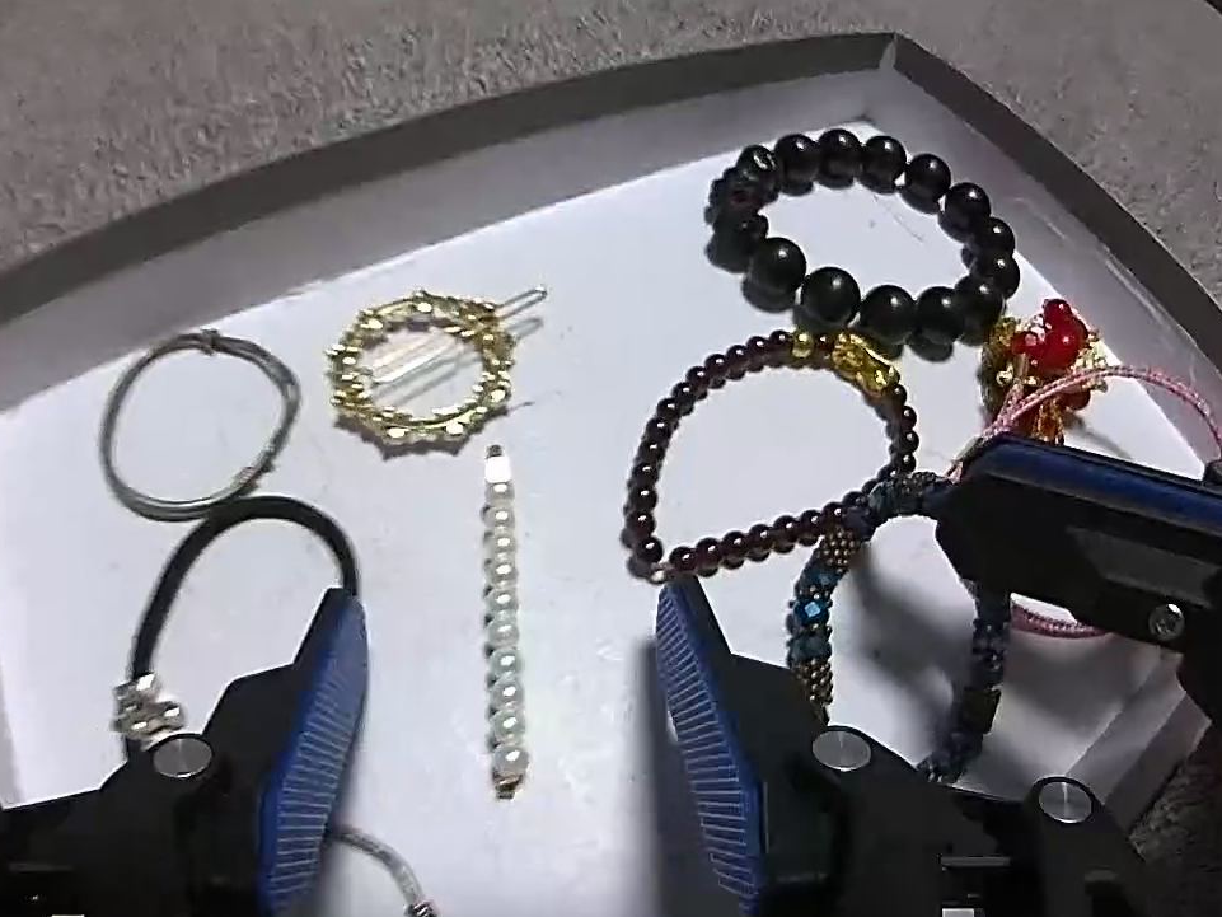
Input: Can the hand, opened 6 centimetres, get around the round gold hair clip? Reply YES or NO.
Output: YES.
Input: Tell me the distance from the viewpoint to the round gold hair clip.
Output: ~17.4 centimetres.
